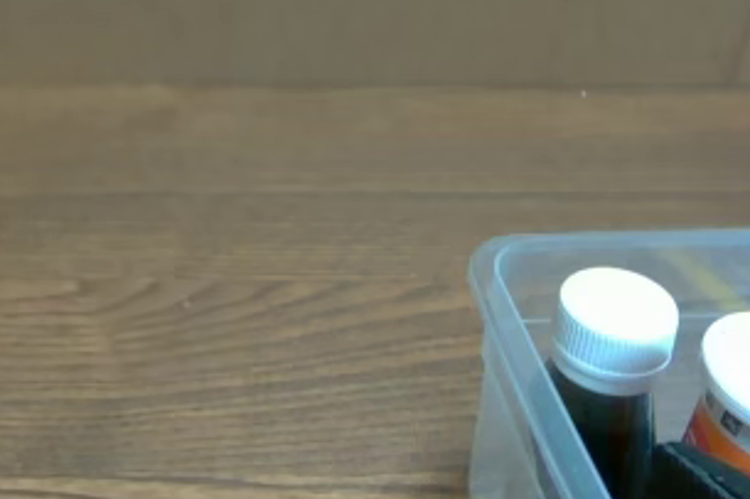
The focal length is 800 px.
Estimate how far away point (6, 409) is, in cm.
32.5
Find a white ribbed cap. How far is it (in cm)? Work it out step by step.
Pixel: (615, 306)
Opposite edges: (610, 394), (622, 272)
Size in pixels = sqrt((622 - 610)**2 + (394 - 272)**2) = 123 px
Physical size ~ 3.3 cm
Depth = focal length * physical size / size in pixels = 800 * 3.3 / 123 = 21.5 cm
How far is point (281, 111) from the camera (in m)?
0.577
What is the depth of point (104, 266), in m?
0.412
